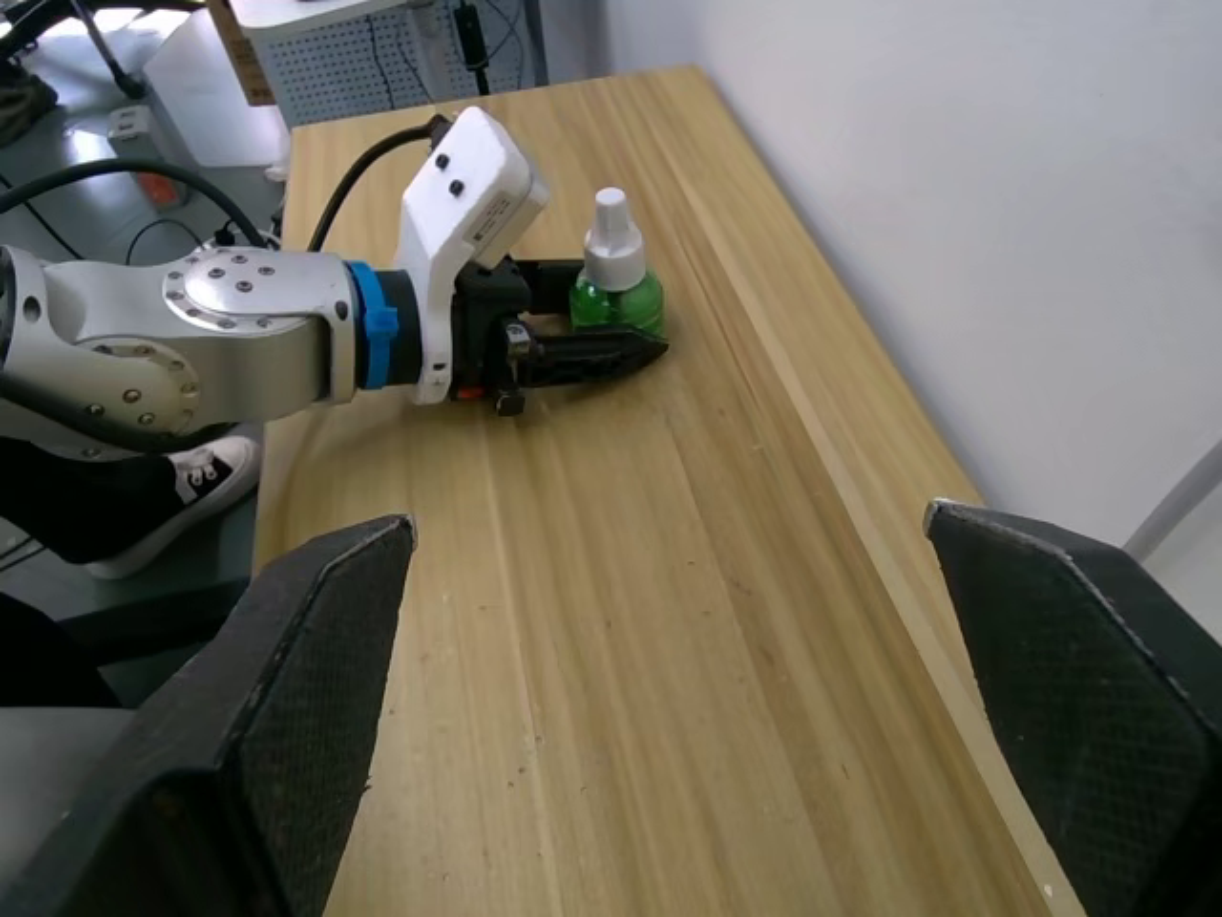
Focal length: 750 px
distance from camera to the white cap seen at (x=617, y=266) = 33.8 centimetres.
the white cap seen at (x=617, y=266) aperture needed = 2.6 centimetres.
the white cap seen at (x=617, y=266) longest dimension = 4.5 centimetres.
